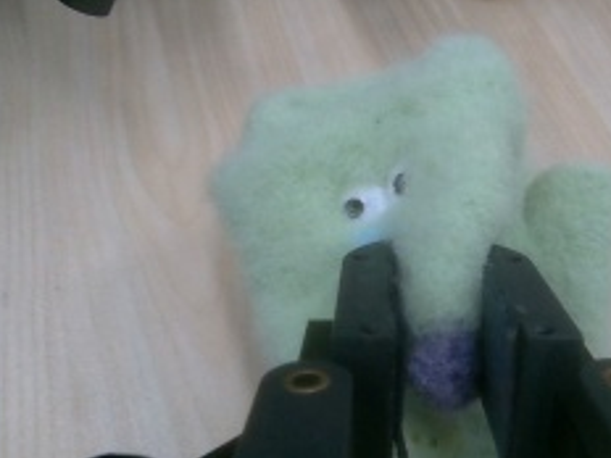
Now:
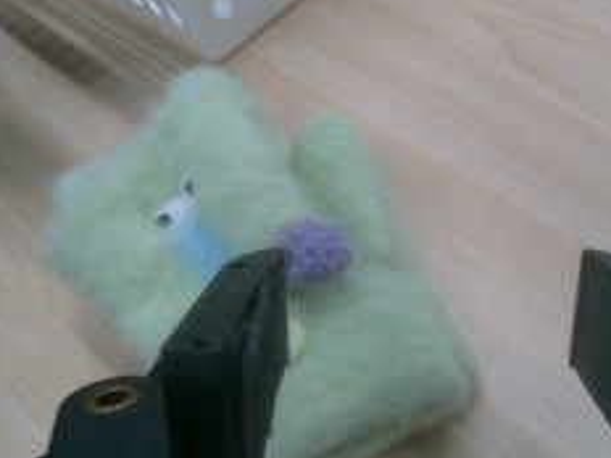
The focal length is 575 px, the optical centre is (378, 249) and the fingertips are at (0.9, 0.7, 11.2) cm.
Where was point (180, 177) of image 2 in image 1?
[393, 166]
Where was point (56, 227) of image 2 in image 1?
[237, 162]
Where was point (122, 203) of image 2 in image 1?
[318, 170]
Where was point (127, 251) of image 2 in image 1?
[302, 232]
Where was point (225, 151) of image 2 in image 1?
[454, 170]
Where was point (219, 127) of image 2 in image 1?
[467, 137]
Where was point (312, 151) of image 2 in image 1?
[561, 208]
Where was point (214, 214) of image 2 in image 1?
[408, 239]
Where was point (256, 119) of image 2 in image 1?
[515, 148]
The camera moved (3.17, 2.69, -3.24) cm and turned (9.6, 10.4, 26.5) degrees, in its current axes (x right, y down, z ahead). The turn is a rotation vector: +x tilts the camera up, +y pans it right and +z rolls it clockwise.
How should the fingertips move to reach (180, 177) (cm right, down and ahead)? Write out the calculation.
Match in image 1: (393, 166)
Lens distortion: small
Without the rotation = (393, 166) rotated by (-9.6, -10.4, -26.5) degrees = (275, 285)
Parallax in y = 285 - 177 = 108 px
Pixels from centre = 285 - 249 = 36 px
Depth = (focal length * move down - pixels from centre * move ahead) / parallax = (575 * 2.69 - 36 * (-3.24)) / 108 = (1546.75 - (-116.64)) / 108 = 1663.39 / 108 = 15.4 cm
Right of the camera = (x - centre x) * depth / focal length = (180 - 378) * 15.4 / 575 = -5.3 cm
Down from the camera = (y - centre y) * depth / focal length = (177 - 249) * 15.4 / 575 = -1.9 cm
Offset = (right, down, depth) - fingertips = (-5.3, -1.9, 15.4) - (0.9, 0.7, 11.2) = (-6.2, -2.6, 4.2) cm
Would closing now pinch that exact spot? no
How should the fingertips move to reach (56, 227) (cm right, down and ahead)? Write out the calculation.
Match in image 1: (237, 162)
Lens distortion: small
Without the rotation = (237, 162) rotated by (-9.6, -10.4, -26.5) degrees = (120, 355)
Parallax in y = 355 - 227 = 128 px
Pixels from centre = 355 - 249 = 106 px
Depth = (focal length * move down - pixels from centre * move ahead) / parallax = (575 * 2.69 - 106 * (-3.24)) / 128 = (1546.75 - (-343.44)) / 128 = 1890.19 / 128 = 14.8 cm
Right of the camera = (x - centre x) * depth / focal length = (56 - 378) * 14.8 / 575 = -8.3 cm
Down from the camera = (y - centre y) * depth / focal length = (227 - 249) * 14.8 / 575 = -0.6 cm
Offset = (right, down, depth) - fingertips = (-8.3, -0.6, 14.8) - (0.9, 0.7, 11.2) = (-9.2, -1.3, 3.6) cm
Would closing now pinch that exact spot? no
